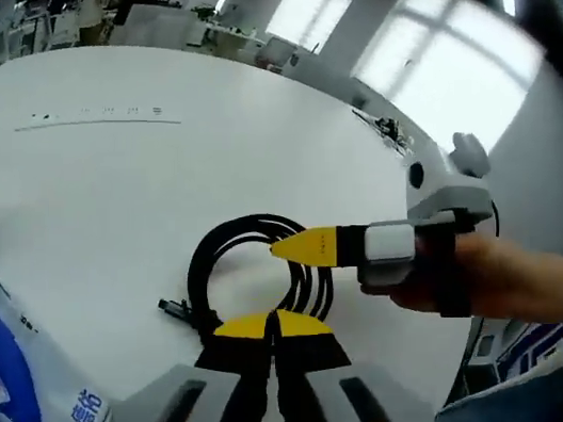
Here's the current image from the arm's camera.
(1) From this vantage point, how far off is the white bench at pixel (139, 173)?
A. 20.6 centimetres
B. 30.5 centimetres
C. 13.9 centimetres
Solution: A
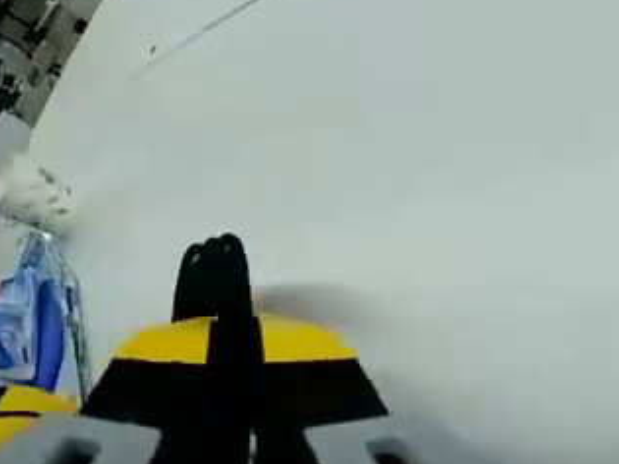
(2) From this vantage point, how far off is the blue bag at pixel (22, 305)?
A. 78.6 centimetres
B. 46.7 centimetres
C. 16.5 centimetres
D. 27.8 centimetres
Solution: D
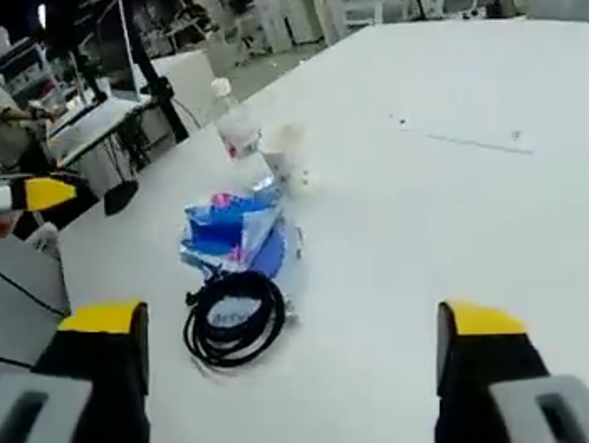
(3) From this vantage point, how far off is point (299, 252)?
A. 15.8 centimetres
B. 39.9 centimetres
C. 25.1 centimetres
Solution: B
